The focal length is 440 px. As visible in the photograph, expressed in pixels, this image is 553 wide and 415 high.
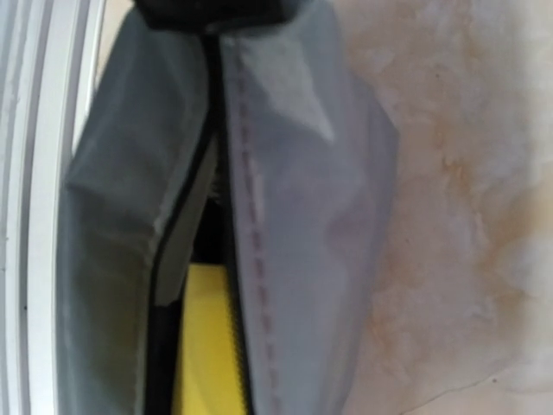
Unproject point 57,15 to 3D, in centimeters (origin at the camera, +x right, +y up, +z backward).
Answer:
(-12.7, 11.3, -23.2)

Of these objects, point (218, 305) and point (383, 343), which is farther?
point (383, 343)

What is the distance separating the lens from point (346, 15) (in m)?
0.183

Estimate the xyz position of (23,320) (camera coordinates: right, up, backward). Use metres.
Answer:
(-0.144, -0.065, -0.231)

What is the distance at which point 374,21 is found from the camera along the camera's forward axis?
0.590 feet

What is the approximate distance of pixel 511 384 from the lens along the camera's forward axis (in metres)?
0.158

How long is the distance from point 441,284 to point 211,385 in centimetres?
10.7

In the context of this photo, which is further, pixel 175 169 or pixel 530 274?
pixel 530 274

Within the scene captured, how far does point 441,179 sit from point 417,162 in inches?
0.47

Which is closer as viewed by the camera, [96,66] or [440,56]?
[440,56]

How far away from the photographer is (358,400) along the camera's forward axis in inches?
6.92

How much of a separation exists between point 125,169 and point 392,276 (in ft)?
0.382

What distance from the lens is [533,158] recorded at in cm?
15.9

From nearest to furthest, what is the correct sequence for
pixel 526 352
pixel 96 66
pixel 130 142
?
pixel 130 142
pixel 526 352
pixel 96 66

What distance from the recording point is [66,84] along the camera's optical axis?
0.746ft

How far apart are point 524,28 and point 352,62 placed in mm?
74

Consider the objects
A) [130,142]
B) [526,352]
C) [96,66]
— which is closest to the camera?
[130,142]

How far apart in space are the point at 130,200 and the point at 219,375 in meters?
0.047

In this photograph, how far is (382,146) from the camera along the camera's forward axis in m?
0.174

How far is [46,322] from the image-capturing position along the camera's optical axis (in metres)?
0.226

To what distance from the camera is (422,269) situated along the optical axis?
6.72 inches

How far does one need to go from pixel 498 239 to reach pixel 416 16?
9.8 cm

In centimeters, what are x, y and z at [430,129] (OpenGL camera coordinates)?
(6.4, 3.2, -17.2)
